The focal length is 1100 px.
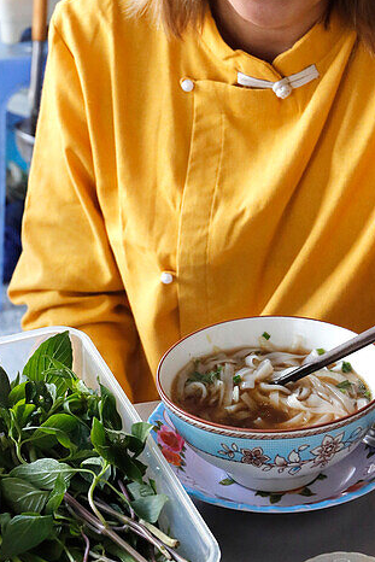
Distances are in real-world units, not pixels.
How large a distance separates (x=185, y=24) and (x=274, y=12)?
185 mm

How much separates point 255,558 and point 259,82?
69 centimetres

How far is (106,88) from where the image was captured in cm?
156

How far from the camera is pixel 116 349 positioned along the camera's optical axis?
5.16ft

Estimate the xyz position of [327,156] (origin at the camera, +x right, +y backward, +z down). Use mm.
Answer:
(190, -1513, -167)

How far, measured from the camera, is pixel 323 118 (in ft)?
4.87

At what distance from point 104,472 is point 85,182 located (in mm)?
712

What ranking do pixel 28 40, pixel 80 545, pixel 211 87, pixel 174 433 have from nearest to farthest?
pixel 80 545 < pixel 174 433 < pixel 211 87 < pixel 28 40

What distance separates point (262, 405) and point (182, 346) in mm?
116

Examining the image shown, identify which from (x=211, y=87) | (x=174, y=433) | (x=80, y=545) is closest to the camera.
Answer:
(x=80, y=545)

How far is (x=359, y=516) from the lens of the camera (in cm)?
110

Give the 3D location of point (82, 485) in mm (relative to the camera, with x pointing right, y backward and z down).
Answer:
(-94, -975, 182)

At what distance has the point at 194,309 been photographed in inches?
61.7

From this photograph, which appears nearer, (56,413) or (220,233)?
(56,413)

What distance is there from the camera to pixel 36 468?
0.95 metres

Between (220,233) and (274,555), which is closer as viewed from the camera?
(274,555)

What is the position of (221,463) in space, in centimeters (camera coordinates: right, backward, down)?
(3, -107, 18)

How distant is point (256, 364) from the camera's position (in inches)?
46.8

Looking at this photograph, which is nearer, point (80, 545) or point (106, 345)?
point (80, 545)

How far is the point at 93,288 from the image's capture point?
1603mm

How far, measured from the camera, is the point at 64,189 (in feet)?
5.22

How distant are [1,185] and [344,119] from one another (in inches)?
73.0

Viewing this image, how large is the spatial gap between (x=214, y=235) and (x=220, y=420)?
46cm
